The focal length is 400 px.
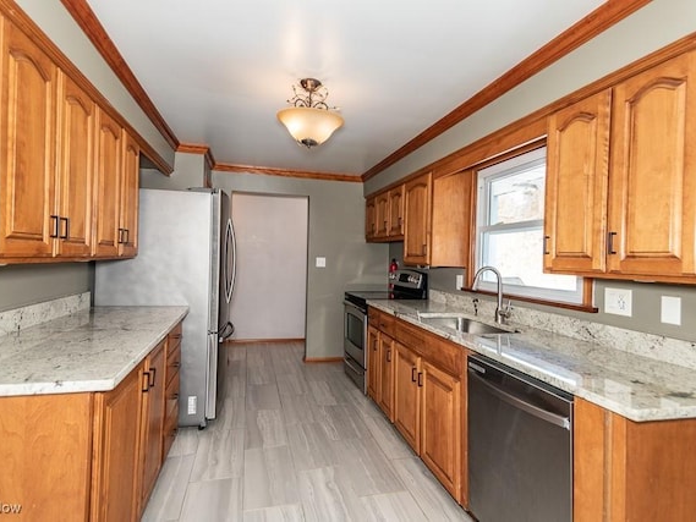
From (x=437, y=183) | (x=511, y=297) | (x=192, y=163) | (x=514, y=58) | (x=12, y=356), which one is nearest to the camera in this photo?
(x=12, y=356)

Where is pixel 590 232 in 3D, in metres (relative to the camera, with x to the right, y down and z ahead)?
(1.02, -0.12, 1.68)

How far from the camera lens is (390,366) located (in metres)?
3.00

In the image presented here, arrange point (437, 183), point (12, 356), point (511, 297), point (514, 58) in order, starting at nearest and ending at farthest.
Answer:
point (12, 356)
point (514, 58)
point (511, 297)
point (437, 183)

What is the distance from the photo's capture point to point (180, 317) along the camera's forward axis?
2.51m

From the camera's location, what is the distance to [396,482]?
2311 millimetres

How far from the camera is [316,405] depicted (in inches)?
136

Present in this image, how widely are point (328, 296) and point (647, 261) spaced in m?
3.73

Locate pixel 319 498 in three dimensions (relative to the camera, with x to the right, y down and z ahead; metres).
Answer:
(-0.15, 1.28, 2.15)

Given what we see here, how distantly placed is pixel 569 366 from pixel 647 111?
38.5 inches

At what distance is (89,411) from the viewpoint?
1.23m

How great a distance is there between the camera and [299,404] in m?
3.48

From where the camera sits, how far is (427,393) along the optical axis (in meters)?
2.40

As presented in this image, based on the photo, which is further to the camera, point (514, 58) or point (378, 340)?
point (378, 340)

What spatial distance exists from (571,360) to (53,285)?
8.87ft

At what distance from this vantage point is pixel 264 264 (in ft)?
19.1

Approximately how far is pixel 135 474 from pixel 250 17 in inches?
80.2

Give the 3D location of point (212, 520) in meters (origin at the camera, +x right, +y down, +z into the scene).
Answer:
(-0.67, 1.27, 1.94)

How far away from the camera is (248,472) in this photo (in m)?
2.38

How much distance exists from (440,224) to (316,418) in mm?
1838

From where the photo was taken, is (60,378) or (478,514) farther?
(478,514)

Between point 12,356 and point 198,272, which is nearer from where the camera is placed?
point 12,356

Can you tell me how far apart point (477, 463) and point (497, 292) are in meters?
1.17
